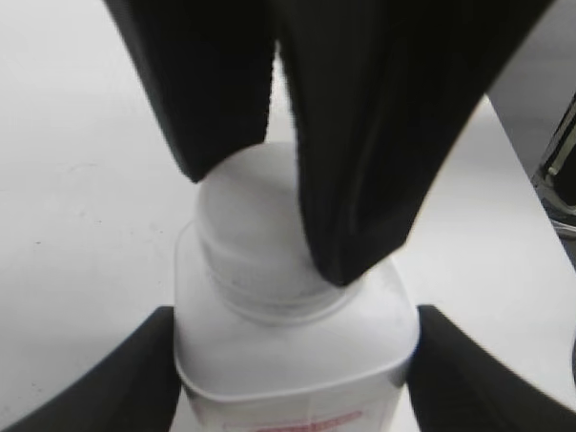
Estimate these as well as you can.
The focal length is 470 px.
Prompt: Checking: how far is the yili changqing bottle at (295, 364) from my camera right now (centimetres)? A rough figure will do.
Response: Roughly 10cm from the viewpoint.

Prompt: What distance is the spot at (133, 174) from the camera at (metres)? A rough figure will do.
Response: It's about 0.24m away.

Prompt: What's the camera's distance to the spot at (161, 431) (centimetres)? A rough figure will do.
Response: Close to 10cm.

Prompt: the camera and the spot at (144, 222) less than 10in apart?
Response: yes

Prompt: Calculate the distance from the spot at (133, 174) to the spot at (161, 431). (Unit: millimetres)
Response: Roughly 159mm in a straight line.

